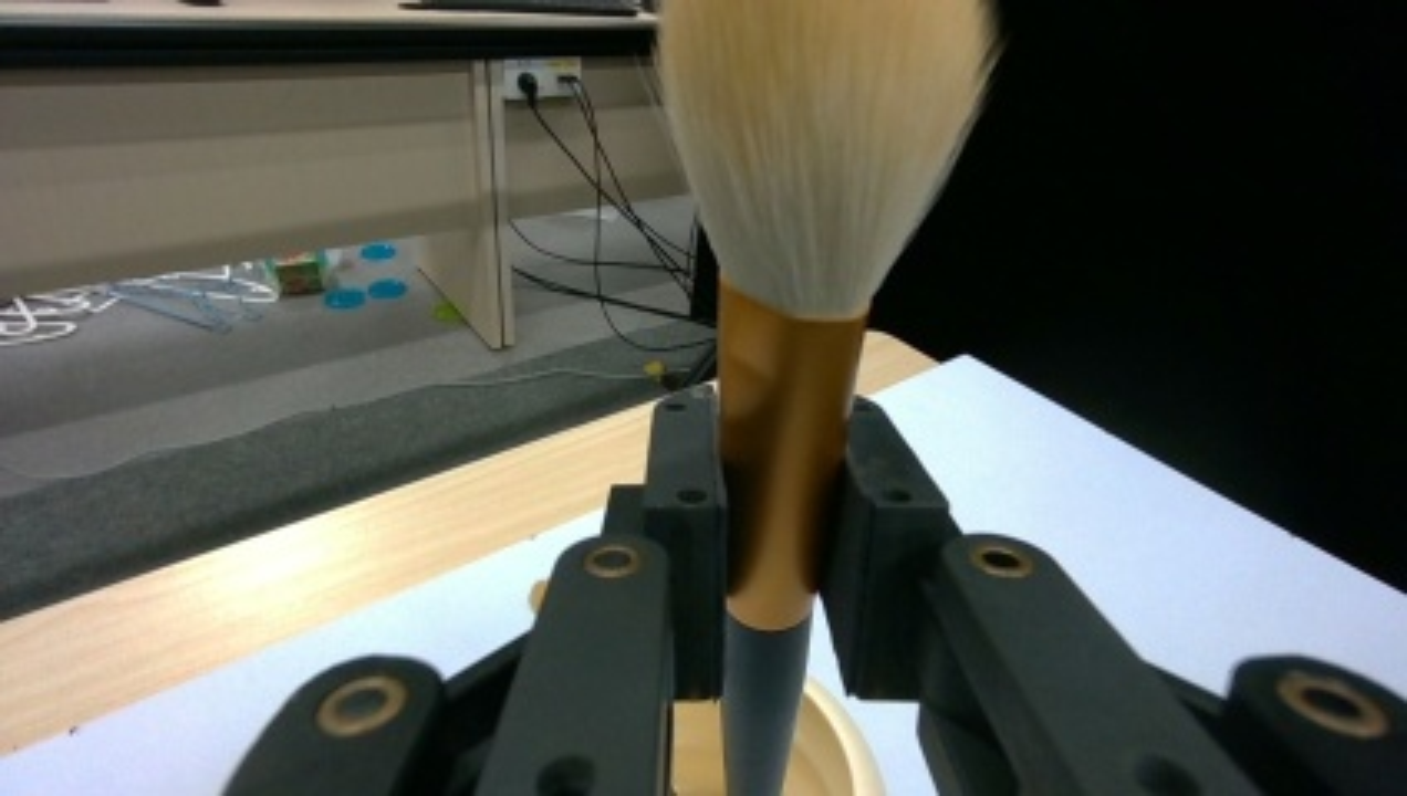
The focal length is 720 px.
Confirm or deny: the gold ferrule is wider than 0.032 m. Return a boolean. -> False
